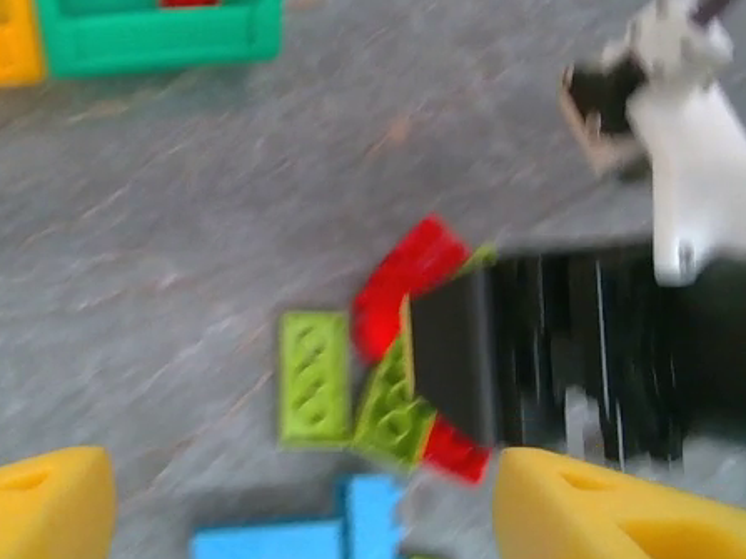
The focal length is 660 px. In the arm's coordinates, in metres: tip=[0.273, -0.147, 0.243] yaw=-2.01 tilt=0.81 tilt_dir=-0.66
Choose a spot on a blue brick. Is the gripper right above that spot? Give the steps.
Blue brick: at (277, 551)
Going straight down, the gripper lands at: (200, 466)
Error right in the image ≈ 0.032 m
Error up in the image ≈ -0.035 m
Image right, in the arm's axes = (cos(yaw), sin(yaw)) = (cos(-2.01), sin(-2.01)) = (-0.425, -0.905)
Image up, in the arm's axes = (-sin(yaw), cos(yaw)) = (0.905, -0.425)
Move = error right × image right + error up × image up = 0.032 × (-0.425, -0.905) + (-0.035) × (0.905, -0.425) = (-0.045, -0.014) m
Goal = tip + move = (0.273, -0.147) + (-0.045, -0.014) = (0.228, -0.161) m
Distance to move = √((-0.045)² + (-0.014)²) = 0.047 m
Lined up (within 0.02 m)? 0.047 ≥ 0.02, so no
